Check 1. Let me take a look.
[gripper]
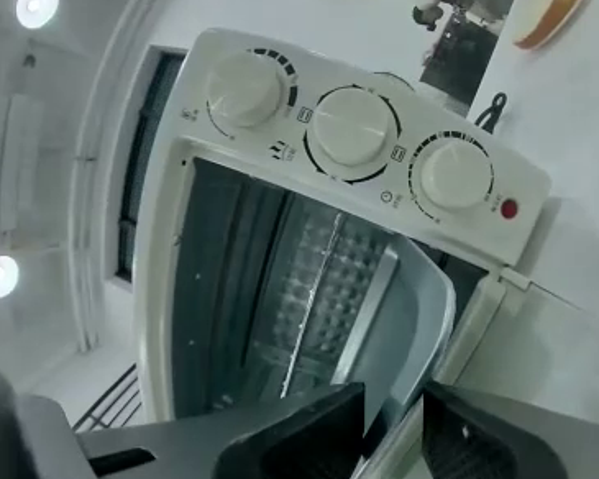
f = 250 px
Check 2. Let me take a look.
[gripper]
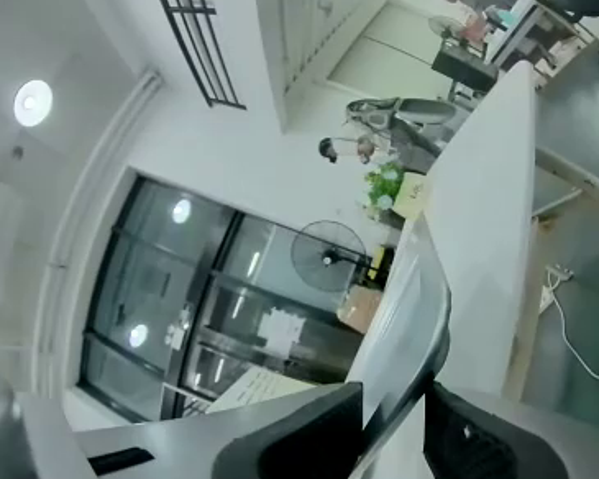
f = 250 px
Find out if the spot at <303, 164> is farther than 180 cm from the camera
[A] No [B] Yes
[B] Yes
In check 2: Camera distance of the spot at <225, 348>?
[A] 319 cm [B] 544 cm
[A] 319 cm
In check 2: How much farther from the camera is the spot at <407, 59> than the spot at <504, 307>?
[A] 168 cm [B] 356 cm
[B] 356 cm
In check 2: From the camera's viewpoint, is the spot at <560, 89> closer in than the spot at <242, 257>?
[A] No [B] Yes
[B] Yes
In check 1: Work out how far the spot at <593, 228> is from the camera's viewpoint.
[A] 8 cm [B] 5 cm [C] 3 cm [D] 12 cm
[A] 8 cm
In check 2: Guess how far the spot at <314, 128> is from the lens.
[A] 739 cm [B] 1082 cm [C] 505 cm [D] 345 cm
[D] 345 cm
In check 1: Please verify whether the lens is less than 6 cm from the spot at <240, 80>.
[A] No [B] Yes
[A] No
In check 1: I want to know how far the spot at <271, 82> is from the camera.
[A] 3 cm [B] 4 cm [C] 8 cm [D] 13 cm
[D] 13 cm
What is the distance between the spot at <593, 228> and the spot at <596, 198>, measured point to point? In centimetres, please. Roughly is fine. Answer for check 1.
2 cm
